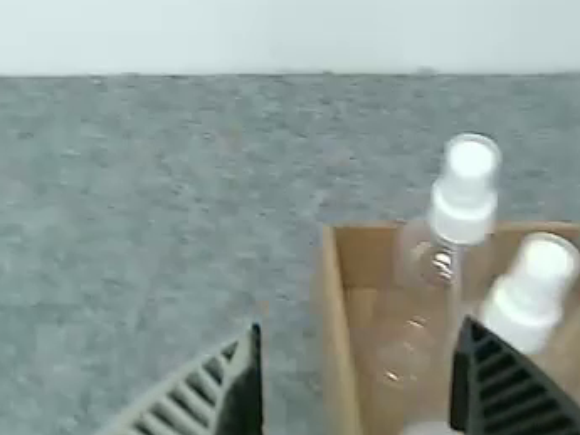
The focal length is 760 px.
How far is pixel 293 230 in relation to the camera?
0.463m

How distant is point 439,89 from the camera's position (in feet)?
1.825

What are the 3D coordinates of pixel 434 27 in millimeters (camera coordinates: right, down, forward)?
(113, -149, 588)

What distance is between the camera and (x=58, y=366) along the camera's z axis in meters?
0.398

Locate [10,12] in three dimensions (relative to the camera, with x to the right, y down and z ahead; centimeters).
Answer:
(-20.1, -14.8, 56.9)

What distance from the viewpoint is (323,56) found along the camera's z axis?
0.601 m

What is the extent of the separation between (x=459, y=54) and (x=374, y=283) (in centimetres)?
25.9

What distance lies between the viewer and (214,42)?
591 millimetres

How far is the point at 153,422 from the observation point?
10.2 cm

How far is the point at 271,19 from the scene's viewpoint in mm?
582

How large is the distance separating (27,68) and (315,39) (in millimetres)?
219

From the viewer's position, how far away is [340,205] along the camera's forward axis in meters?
0.478

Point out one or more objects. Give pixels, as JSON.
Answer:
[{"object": "box", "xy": [347, 373]}]
